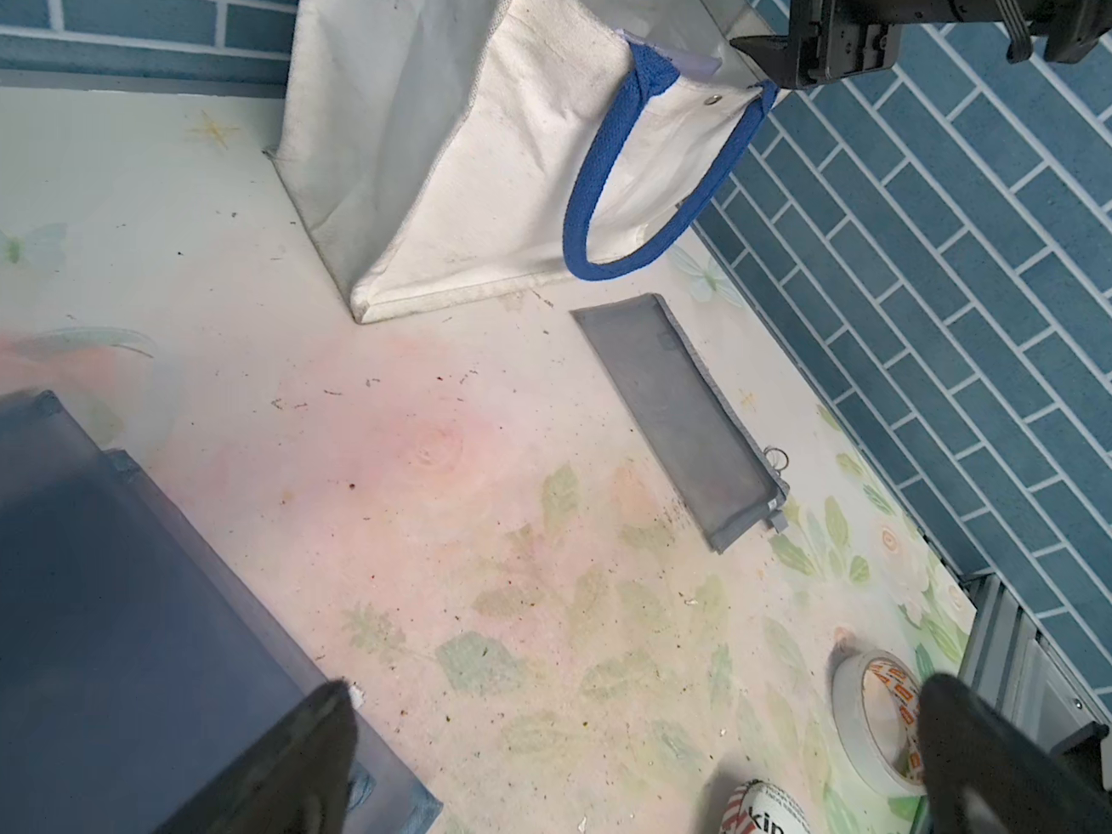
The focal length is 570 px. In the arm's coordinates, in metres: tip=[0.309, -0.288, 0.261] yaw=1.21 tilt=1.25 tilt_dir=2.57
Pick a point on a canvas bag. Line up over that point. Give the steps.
Canvas bag: at (487, 123)
Where the gripper would land: (332, 815)
Error right in the picture ≈ -0.041 m (as if seen from straight overhead; perspective puts the point's pixel right of the landing spot)
Error up in the picture ≈ 0.274 m
Picture right, in the arm's axes = (cos(yaw), sin(yaw)) = (cos(1.21), sin(1.21)) = (0.353, 0.936)
Picture up, in the arm's axes = (-sin(yaw), cos(yaw)) = (-0.936, 0.353)
Move = error right × picture right + error up × picture up = -0.041 × (0.353, 0.936) + 0.274 × (-0.936, 0.353) = (-0.271, 0.058) m
Target = tip + move = (0.309, -0.288) + (-0.271, 0.058) = (0.038, -0.230) m
Distance to move = √((-0.271)² + 0.058²) = 0.277 m
Lined up already (within 0.02 m)? 0.277 ≥ 0.02, so no
